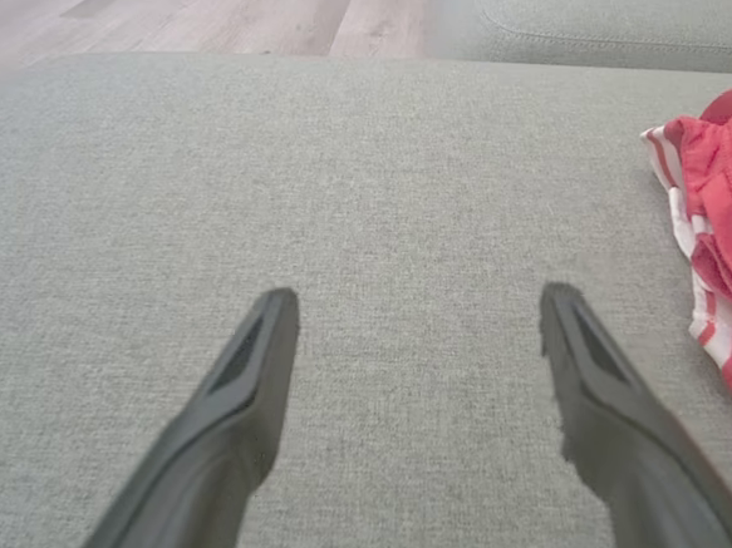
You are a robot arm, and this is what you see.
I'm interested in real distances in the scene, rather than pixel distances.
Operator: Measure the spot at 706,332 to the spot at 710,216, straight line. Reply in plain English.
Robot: The distance separating the spot at 706,332 and the spot at 710,216 is roughly 4.9 centimeters.
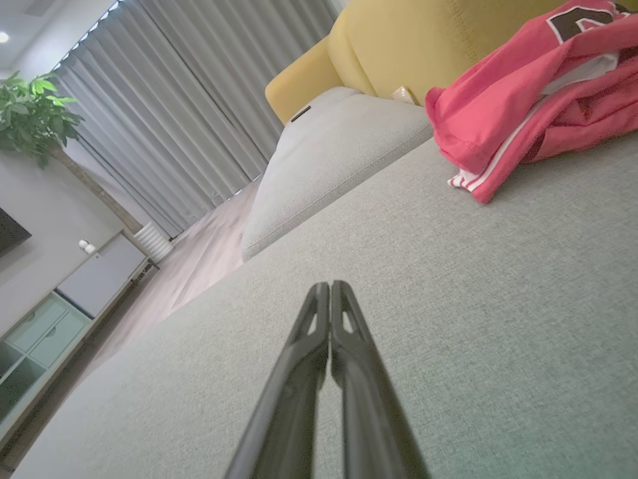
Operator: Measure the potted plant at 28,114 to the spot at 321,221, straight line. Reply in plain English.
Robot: The distance separating the potted plant at 28,114 and the spot at 321,221 is roughly 351.1 centimeters.
